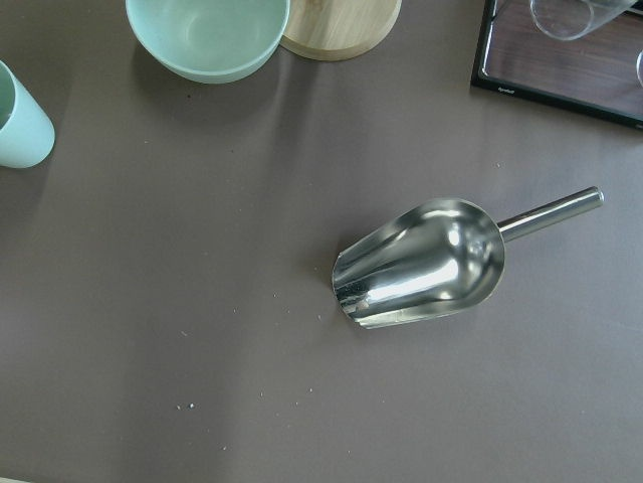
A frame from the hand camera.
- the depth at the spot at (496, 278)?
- 39.3 centimeters
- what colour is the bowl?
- the bowl is a pale mint green.
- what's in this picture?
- a shiny metal scoop lies on a grey-brown surface, with a mint green bowl, a matching cup, a round wooden piece and a dark tray with clear glassware around the edges.
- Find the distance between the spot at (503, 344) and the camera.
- 42.8 centimeters
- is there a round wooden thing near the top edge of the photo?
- yes, there is
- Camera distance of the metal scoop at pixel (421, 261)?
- 40.2 centimeters
